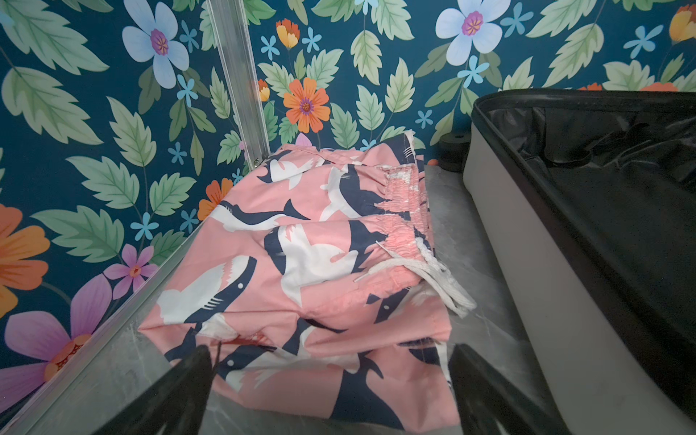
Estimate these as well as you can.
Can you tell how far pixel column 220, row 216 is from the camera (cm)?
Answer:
approximately 27.6cm
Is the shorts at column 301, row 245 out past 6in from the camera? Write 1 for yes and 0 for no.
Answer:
1
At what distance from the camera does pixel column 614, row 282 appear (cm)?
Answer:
approximately 10.3cm
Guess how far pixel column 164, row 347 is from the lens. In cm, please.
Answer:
approximately 19.1cm
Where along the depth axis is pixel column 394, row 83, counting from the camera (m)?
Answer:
approximately 0.387m
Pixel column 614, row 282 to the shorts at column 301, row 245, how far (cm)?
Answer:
approximately 19.1cm
